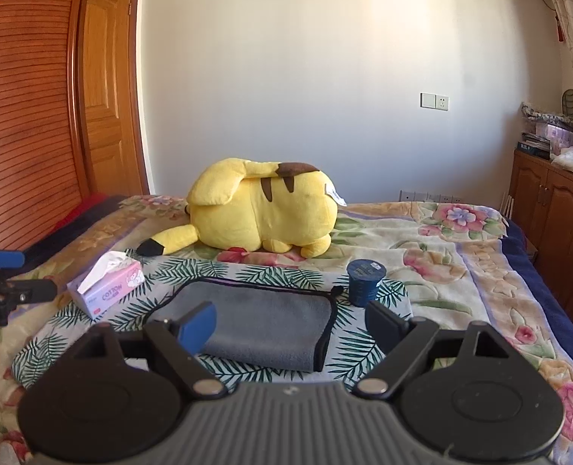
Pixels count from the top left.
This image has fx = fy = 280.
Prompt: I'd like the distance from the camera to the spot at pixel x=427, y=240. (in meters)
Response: 0.662

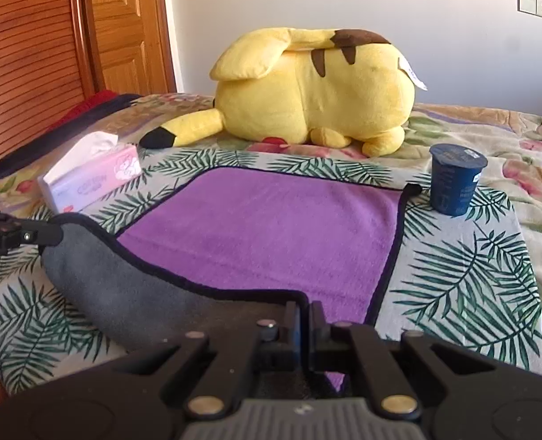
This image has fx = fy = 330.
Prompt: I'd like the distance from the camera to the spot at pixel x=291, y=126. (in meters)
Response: 0.533

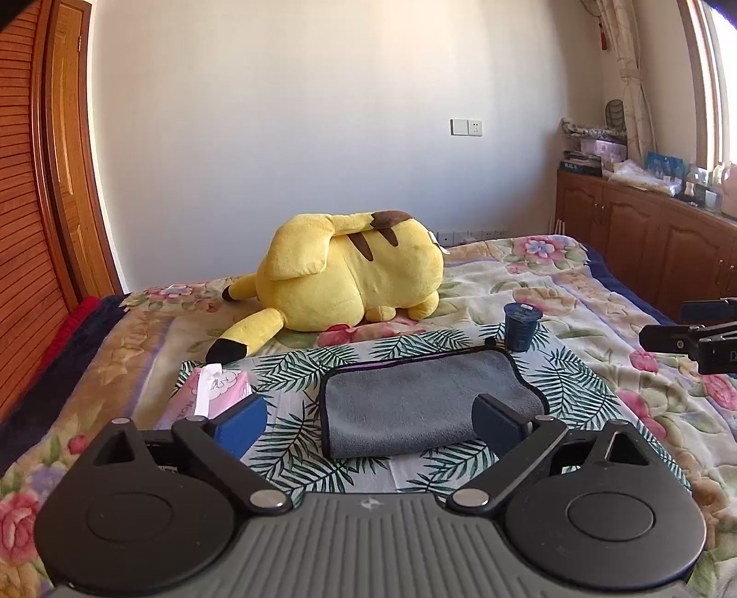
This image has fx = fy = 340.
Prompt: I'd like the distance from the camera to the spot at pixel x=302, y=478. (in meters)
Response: 0.329

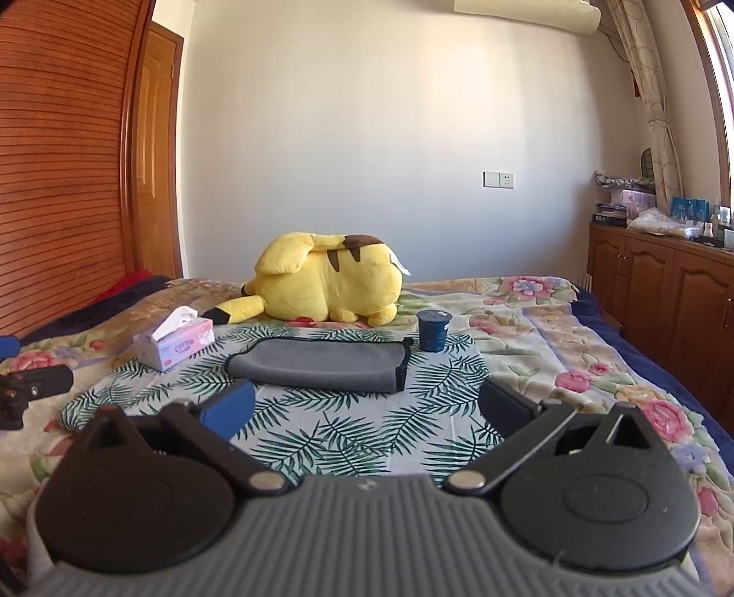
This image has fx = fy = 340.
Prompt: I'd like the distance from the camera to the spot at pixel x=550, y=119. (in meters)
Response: 1.412

